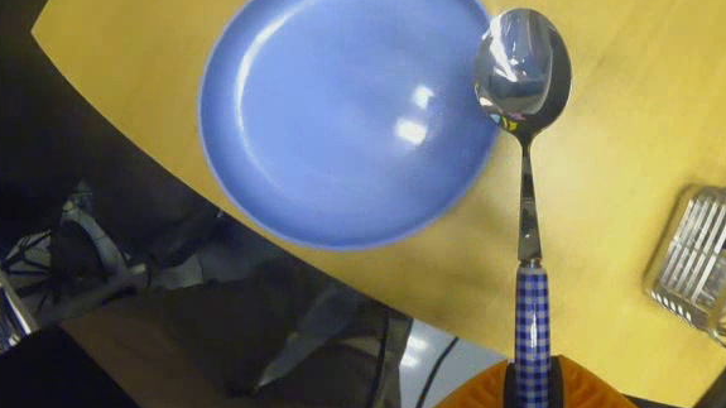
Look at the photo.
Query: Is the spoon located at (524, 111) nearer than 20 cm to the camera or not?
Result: yes
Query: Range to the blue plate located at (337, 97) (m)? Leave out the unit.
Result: 0.273
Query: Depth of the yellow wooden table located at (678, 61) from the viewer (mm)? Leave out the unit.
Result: 215
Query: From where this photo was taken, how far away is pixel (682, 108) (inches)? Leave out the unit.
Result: 8.6
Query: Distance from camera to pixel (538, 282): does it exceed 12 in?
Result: no
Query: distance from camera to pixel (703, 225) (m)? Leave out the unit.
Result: 0.189
